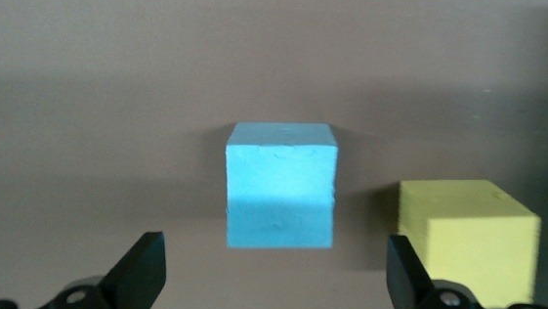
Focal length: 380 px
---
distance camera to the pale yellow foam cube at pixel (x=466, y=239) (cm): 21.7
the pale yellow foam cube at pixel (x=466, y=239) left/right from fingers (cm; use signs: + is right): 10.5
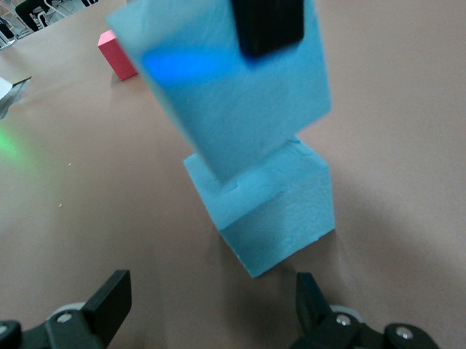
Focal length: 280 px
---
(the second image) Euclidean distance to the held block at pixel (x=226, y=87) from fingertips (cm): 11.3
